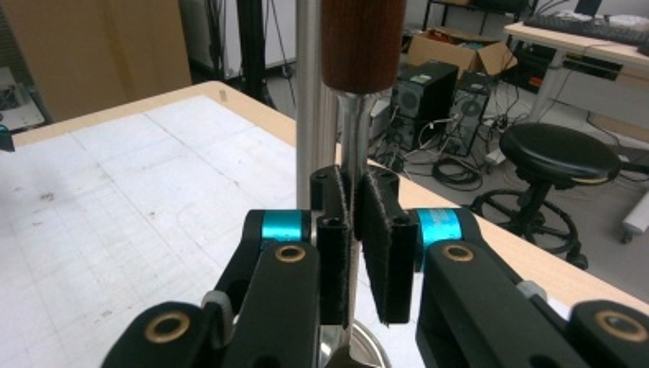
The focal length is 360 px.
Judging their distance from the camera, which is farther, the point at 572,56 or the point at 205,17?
the point at 205,17

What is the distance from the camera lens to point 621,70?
1.63 m

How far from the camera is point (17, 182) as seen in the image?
0.50 meters

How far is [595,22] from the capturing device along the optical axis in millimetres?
1477

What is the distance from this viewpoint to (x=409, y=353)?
0.32 metres

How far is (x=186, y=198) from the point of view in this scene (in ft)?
1.58

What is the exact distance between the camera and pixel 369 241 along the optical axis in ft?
0.31

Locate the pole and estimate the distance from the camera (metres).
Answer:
[310, 84], 0.144 metres

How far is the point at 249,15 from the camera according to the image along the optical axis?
4.796ft

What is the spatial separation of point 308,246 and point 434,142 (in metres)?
1.99

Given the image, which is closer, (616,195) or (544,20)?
(544,20)

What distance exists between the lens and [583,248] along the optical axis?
145.6 centimetres

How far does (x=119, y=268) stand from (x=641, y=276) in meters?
1.72

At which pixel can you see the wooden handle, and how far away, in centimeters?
(363,35), 8.4 centimeters

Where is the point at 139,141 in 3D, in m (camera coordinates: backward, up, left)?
(-0.604, 0.074, 0.318)

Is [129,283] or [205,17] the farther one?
[205,17]

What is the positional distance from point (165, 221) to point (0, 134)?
0.657 feet

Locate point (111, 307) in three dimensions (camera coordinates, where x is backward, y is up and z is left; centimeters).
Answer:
(-34.3, -12.1, 20.9)

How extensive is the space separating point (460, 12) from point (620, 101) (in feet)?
6.44
